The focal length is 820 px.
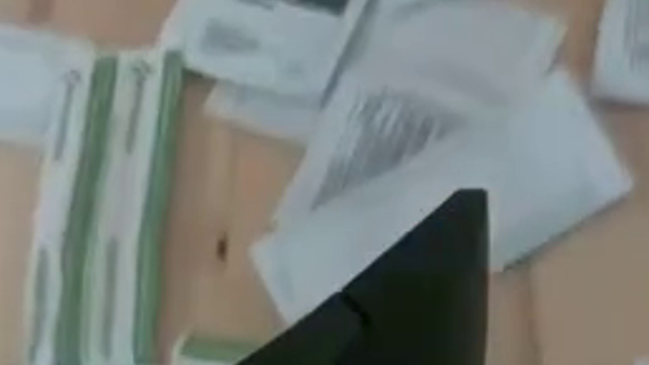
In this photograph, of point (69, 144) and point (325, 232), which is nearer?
point (325, 232)

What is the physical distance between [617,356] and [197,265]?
10.1 cm

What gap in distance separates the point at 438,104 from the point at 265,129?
45 mm

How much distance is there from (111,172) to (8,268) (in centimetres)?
3.2

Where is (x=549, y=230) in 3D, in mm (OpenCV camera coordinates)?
(52, 11, 189)

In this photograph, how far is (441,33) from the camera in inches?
8.43

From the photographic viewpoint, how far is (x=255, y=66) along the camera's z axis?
22.7 cm

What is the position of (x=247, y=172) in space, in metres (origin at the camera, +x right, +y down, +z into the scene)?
(-0.018, -0.003, 0.218)

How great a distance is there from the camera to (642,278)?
0.589 feet

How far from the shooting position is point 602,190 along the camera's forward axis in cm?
18.8

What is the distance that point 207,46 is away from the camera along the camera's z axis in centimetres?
23.4

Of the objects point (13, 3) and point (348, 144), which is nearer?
point (348, 144)

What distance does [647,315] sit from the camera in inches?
6.95

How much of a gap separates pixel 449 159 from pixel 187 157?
0.068 metres

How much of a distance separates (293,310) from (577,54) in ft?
0.303

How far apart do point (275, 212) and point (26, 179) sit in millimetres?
68

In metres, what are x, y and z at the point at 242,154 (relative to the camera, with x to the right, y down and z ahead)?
(-0.019, -0.008, 0.220)

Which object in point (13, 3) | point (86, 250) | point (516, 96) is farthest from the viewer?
point (13, 3)

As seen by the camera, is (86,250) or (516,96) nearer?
(516,96)

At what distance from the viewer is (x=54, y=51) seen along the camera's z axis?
0.248 m

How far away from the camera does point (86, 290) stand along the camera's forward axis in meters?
0.220

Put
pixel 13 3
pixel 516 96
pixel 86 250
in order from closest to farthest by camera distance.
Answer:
pixel 516 96 < pixel 86 250 < pixel 13 3

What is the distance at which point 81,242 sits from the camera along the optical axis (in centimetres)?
22.5
